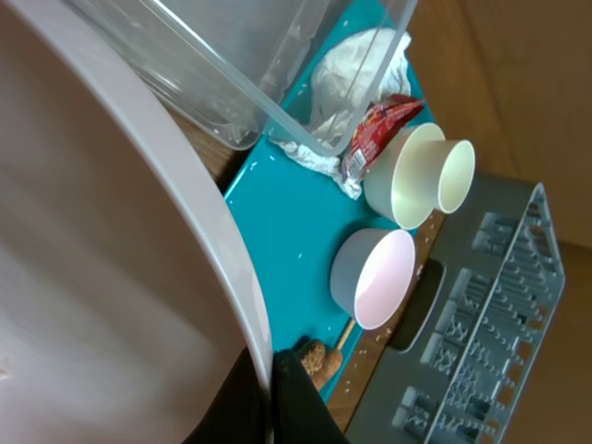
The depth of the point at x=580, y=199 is 83.5 centimetres.
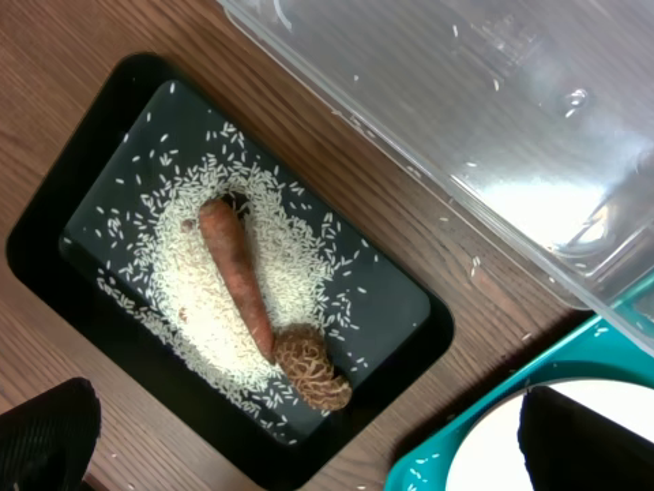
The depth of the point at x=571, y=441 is 7.9 centimetres.
